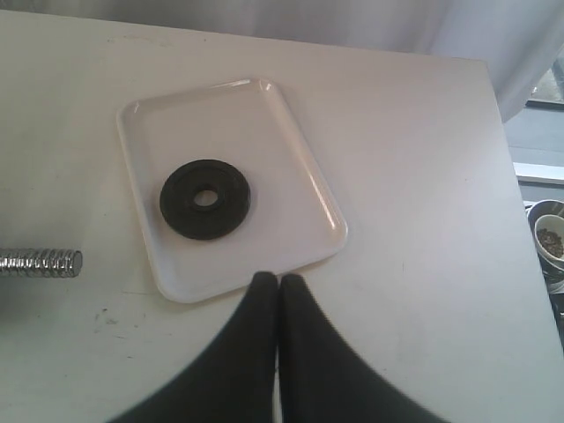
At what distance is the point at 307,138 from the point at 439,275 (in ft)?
0.723

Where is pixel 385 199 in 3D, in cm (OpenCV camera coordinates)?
(12.0, 0.8, 49.8)

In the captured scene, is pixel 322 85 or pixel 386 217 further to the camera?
pixel 322 85

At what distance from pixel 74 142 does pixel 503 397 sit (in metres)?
0.519

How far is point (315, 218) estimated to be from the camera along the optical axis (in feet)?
1.567

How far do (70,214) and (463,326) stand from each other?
0.414 m

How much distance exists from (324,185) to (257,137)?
0.345ft

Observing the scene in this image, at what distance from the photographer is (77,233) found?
1.485 feet

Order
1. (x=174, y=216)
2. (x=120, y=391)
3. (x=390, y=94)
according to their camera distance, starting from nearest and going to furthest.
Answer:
(x=120, y=391), (x=174, y=216), (x=390, y=94)

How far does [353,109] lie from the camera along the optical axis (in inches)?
22.59

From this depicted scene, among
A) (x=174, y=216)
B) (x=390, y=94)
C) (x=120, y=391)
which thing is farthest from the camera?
(x=390, y=94)

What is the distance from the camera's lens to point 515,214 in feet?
1.630

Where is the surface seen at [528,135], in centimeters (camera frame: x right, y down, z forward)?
(91.7, -21.3, 162.5)

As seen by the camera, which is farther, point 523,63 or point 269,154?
point 523,63

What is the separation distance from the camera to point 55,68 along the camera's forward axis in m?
0.586

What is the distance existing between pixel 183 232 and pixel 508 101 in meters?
0.579

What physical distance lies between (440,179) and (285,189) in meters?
0.186

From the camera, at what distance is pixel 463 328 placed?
421mm

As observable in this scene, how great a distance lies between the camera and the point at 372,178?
514 millimetres

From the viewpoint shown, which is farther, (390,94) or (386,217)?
(390,94)

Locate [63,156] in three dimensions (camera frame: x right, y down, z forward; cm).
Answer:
(-25.0, -4.2, 50.5)

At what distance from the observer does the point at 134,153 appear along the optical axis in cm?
51.2

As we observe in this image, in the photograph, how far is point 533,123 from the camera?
1659 mm
